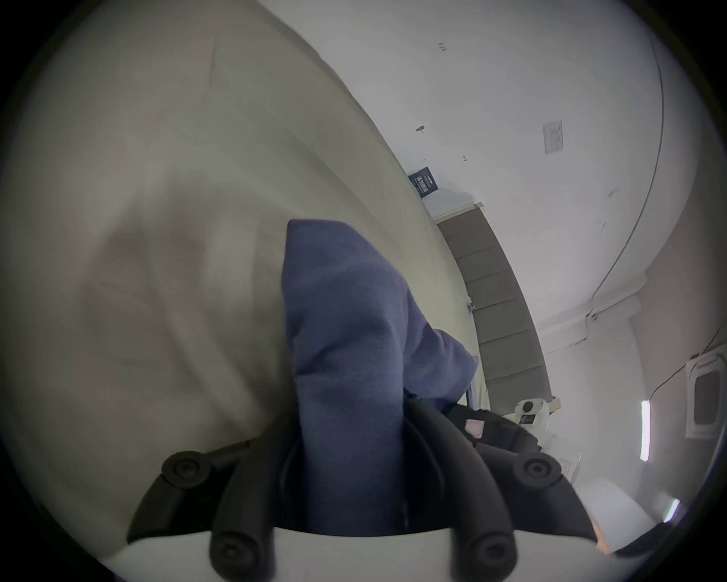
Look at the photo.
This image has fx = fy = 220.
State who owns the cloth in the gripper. Can't tell from the photo.
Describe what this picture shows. A wide-angle view shows a black gripper holding a bluish-purple cloth over a pale bed-like surface, with a grey padded headboard and white walls beyond.
In terms of depth, which comes first from the camera: the spot at pixel <437, 178> or the grey padded headboard near <500, 299>? grey padded headboard near <500, 299>
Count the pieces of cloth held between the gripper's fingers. There is one piece of cloth between the gripper's fingers.
